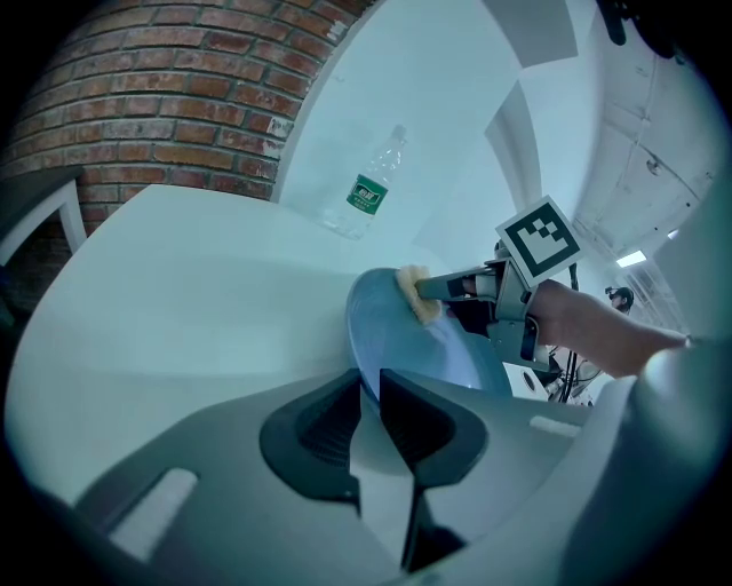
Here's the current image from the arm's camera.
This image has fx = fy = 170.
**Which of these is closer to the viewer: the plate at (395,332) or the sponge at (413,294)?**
The plate

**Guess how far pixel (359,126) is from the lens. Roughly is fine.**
About 257 mm

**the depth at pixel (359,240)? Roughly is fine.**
About 360 mm

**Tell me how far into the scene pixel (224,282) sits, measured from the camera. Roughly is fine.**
About 136 mm

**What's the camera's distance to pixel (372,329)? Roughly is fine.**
About 171 mm

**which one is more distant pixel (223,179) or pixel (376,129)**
Pixel (223,179)

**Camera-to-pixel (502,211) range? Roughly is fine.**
About 1018 mm

